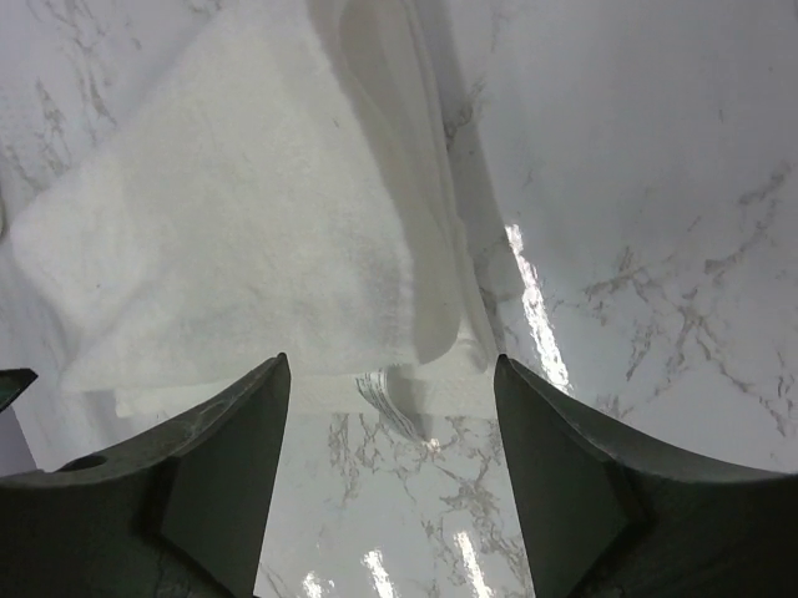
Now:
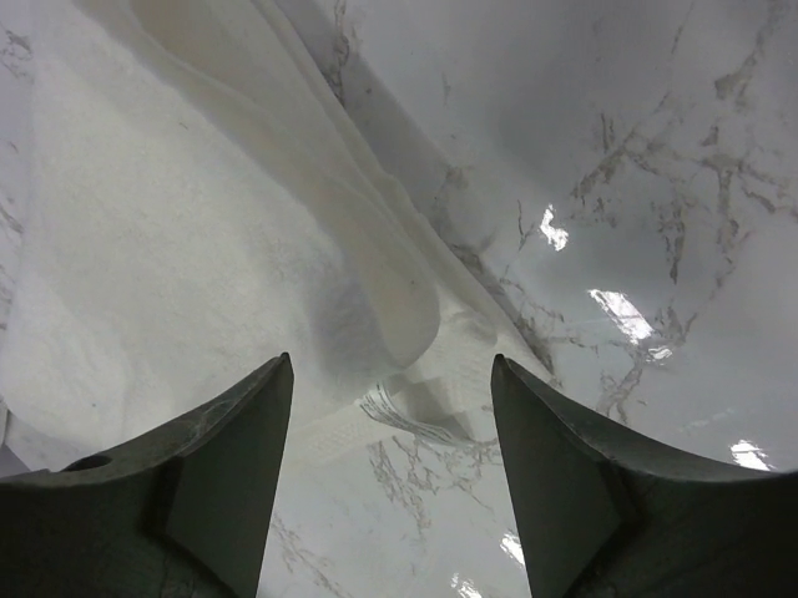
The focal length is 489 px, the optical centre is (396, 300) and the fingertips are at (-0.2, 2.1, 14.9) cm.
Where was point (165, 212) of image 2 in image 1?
[266, 166]
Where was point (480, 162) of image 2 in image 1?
[529, 239]
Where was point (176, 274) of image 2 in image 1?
[247, 215]
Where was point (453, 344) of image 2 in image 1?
[450, 361]
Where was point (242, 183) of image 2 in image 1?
[354, 177]
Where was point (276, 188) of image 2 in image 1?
[380, 194]
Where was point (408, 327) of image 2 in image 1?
[433, 334]
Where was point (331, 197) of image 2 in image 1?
[417, 219]
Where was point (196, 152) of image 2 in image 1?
[329, 138]
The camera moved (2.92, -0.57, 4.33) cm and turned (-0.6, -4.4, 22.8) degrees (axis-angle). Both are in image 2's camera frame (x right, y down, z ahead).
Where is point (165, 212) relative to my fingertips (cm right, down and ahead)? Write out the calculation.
In image 1: (266, 166)
Lens distortion: small
Corrected for the turn = (266, 166) rotated by (0.6, 4.4, -22.8) degrees = (263, 216)
Disparity in x = 263 - 165 = 98 px
Pixels from centre = 263 - 396 = -133 px
Depth = (focal length × move right - pixels from centre × move ahead) / disparity = (489 × 2.92 - (-133) × 4.33) / 98 = (1427.88 - (-575.89)) / 98 = 2003.77 / 98 = 20.4 cm
Right of the camera = (x - centre x) × depth / focal length = (165 - 396) × 20.4 / 489 = -9.6 cm
Down from the camera = (y - centre y) × depth / focal length = (212 - 300) × 20.4 / 489 = -3.7 cm
Offset = (right, down, depth) - fingertips = (-9.6, -3.7, 20.4) - (-0.2, 2.1, 14.9) = (-9.4, -5.8, 5.5) cm
Is that point where the fingertips would close? no
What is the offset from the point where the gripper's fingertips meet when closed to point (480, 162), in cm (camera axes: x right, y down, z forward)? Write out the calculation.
In image 1: (529, 239)
Lens distortion: small
Corrected for the turn = (529, 239) rotated by (0.6, 4.4, -22.8) degrees = (533, 177)
Disparity in x = 533 - 480 = 53 px
Pixels from centre = 533 - 396 = 137 px
Depth = (focal length × move right - pixels from centre × move ahead) / disparity = (489 × 2.92 - 137 × 4.33) / 53 = (1427.88 - 593.21) / 53 = 834.67 / 53 = 15.7 cm
Right of the camera = (x - centre x) × depth / focal length = (480 - 396) × 15.7 / 489 = 2.7 cm
Down from the camera = (y - centre y) × depth / focal length = (162 - 300) × 15.7 / 489 = -4.4 cm
Offset = (right, down, depth) - fingertips = (2.7, -4.4, 15.7) - (-0.2, 2.1, 14.9) = (2.9, -6.5, 0.8) cm
Is that point where the fingertips would close? no
